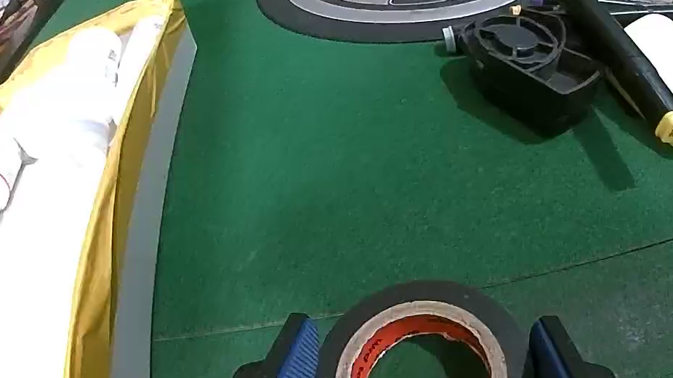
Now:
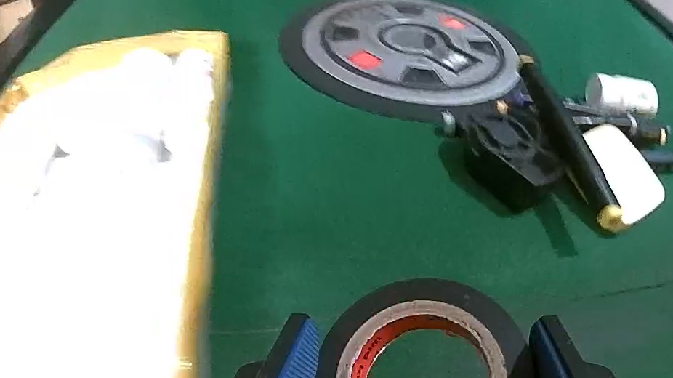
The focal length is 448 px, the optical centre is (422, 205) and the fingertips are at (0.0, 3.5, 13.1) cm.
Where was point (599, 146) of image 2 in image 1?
[646, 39]
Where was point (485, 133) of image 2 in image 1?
[491, 39]
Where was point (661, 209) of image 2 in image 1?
out of view
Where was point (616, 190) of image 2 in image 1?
out of view
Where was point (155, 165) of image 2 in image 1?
[104, 149]
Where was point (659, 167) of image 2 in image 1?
out of view
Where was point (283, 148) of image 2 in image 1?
[257, 102]
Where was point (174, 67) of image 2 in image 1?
[125, 41]
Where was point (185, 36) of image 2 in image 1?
[137, 5]
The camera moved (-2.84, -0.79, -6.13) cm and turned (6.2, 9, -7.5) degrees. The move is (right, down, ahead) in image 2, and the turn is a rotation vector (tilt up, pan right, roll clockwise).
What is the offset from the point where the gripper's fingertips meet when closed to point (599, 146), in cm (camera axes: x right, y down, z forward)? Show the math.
In image 1: (646, 39)
Lens distortion: too large to triangulate
Depth ≈ 26.5 cm
Right of the camera ≈ 11.2 cm
Down from the camera ≈ -3.7 cm
Offset = (right, down, depth) − fingertips = (11.2, -3.7, 26.5) − (0.0, 3.5, 13.1) = (11.2, -7.2, 13.4) cm
Between the fingers? no
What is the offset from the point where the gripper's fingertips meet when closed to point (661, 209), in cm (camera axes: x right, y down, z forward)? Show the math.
In image 1: out of view, so can't triangulate
Depth ≈ 28.7 cm
Right of the camera ≈ 17.0 cm
Down from the camera ≈ 0.3 cm
Offset = (right, down, depth) − fingertips = (17.0, 0.3, 28.7) − (0.0, 3.5, 13.1) = (17.0, -3.2, 15.6) cm
Between the fingers? no
